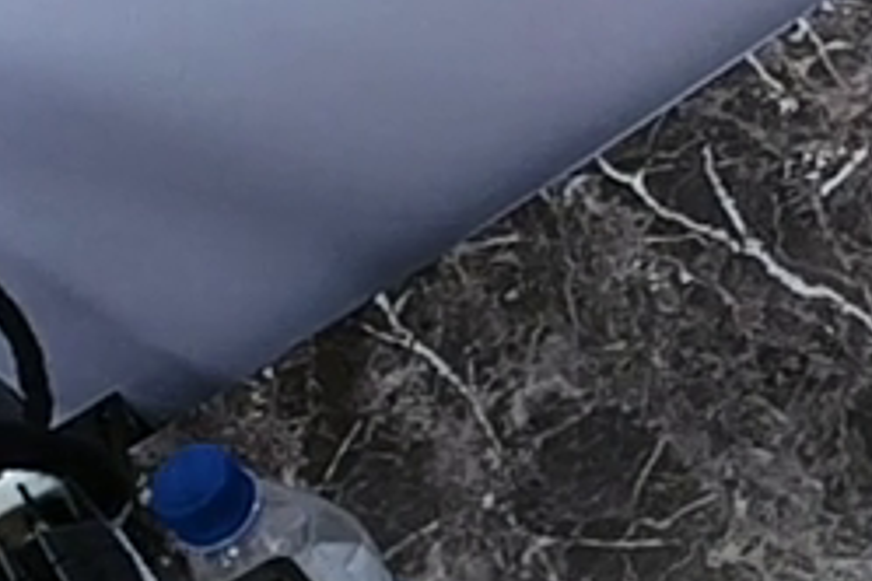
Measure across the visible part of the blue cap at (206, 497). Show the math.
Real size ≈ 3.1 cm
Edges: (169, 460), (239, 529)
Size in the image = √((239 - 169)² + (529 - 460)²) = 98 px
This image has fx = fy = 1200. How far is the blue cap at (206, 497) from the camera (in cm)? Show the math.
Distance from the camera = focal length · real size / size in the image = 1200 · 3.1 / 98 = 38.0 cm
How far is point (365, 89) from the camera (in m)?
0.72
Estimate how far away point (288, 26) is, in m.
0.69
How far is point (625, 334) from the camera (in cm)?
62.5
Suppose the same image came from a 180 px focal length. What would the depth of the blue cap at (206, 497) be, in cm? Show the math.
Distance from the camera = focal length · real size / size in the image = 180 · 3.1 / 98 = 5.7 cm
